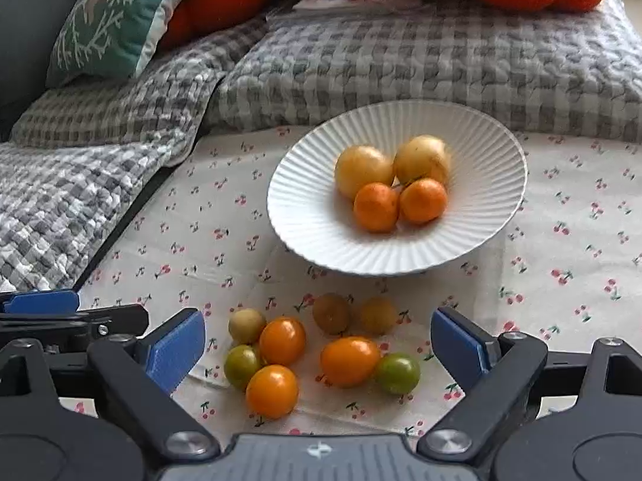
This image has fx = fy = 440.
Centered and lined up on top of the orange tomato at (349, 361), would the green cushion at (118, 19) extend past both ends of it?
Yes
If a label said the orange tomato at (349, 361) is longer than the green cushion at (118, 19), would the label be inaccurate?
Yes
